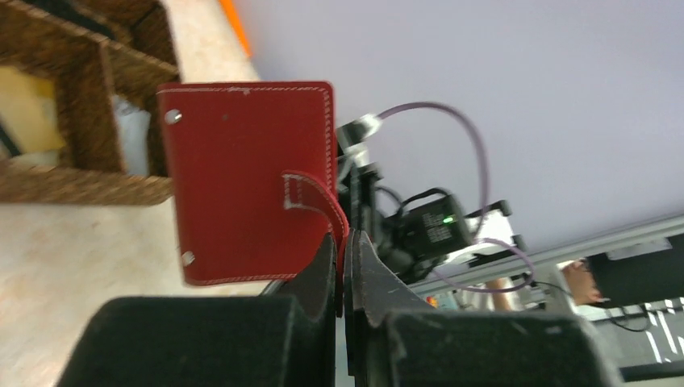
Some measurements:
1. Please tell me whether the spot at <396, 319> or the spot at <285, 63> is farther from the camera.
The spot at <285, 63>
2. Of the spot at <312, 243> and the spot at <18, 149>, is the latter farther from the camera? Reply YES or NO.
YES
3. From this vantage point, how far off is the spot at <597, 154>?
Approx. 68.1 centimeters
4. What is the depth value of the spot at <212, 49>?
Approx. 64.4 centimeters
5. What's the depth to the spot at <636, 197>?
Approx. 69.3 centimeters
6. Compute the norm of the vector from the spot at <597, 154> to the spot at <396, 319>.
Approx. 81.4 centimeters
